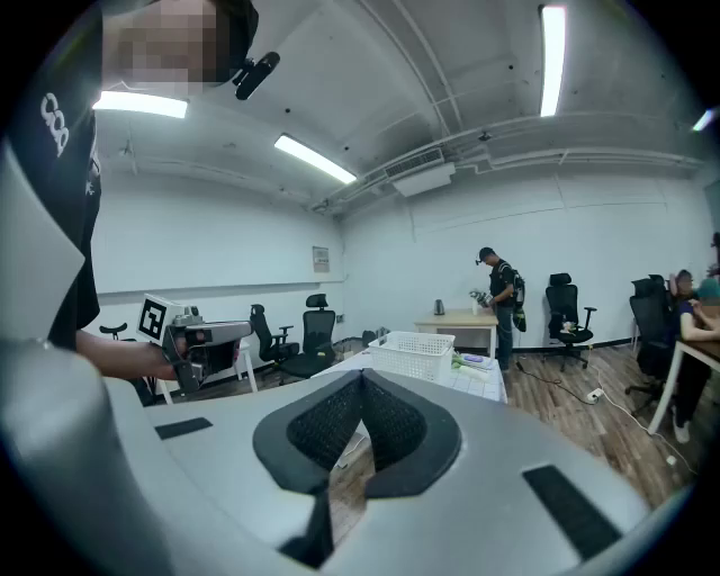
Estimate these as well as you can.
Euclidean the person at (x=500, y=298)–the point at (x=348, y=151) ... 305 centimeters
the table at (x=480, y=380) compared to the person at (x=500, y=298), nearer ... the table
the basket at (x=413, y=353) to the table at (x=480, y=380) dist ... 39 centimeters
the point at (x=471, y=244)–the point at (x=443, y=222) distance ... 63 centimeters
